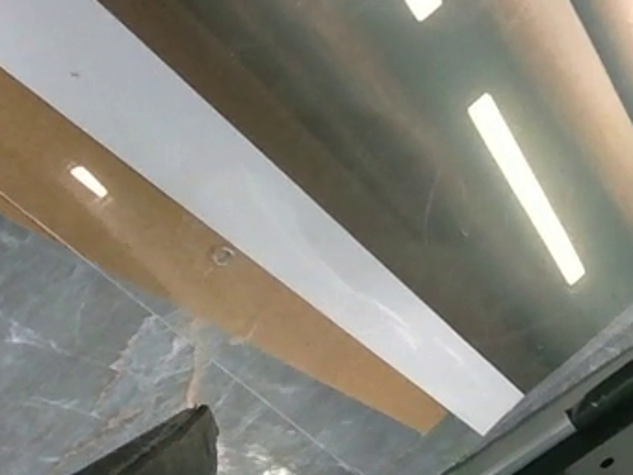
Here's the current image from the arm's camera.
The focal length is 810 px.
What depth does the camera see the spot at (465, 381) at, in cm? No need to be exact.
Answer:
21 centimeters
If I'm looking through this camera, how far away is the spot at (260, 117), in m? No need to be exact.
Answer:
0.15 meters
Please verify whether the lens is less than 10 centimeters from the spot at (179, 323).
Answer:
No
